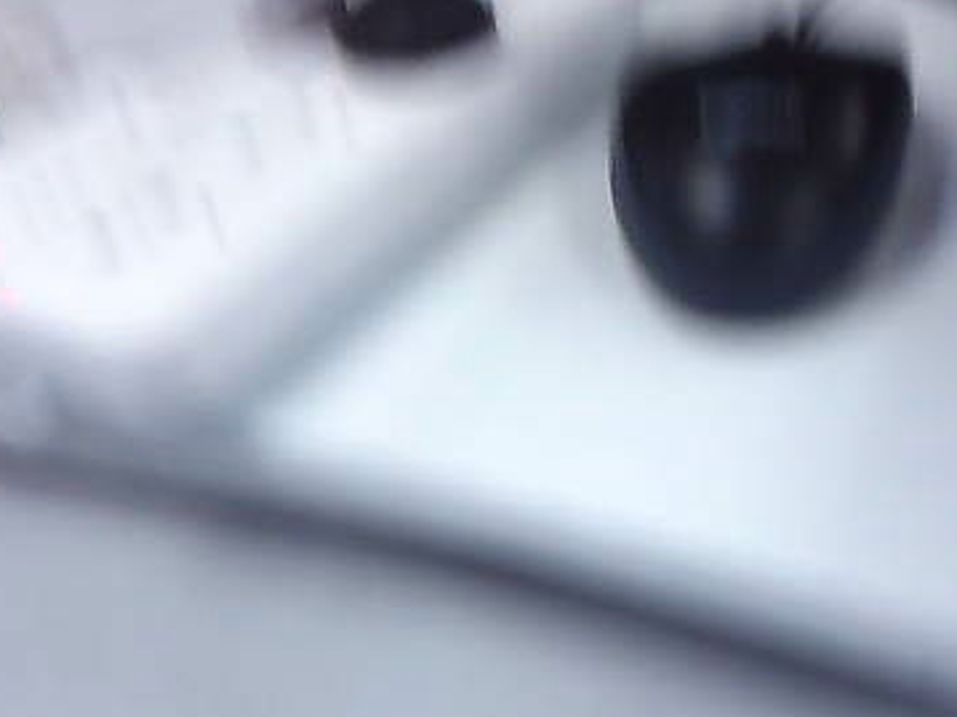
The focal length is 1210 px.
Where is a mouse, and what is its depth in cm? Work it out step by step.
Position in the image: (761, 166)
Edges: (616, 218), (909, 138)
Apparent size = √((909 − 616)² + (218 − 138)²) = 304 px
Actual size ≈ 6.1 cm
Depth = focal length × actual size / apparent size = 1210 × 6.1 / 304 = 24.3 cm
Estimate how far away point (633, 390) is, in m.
0.223
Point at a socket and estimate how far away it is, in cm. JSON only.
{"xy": [214, 209], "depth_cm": 23.5}
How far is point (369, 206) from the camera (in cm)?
24.5
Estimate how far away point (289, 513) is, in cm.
28.2
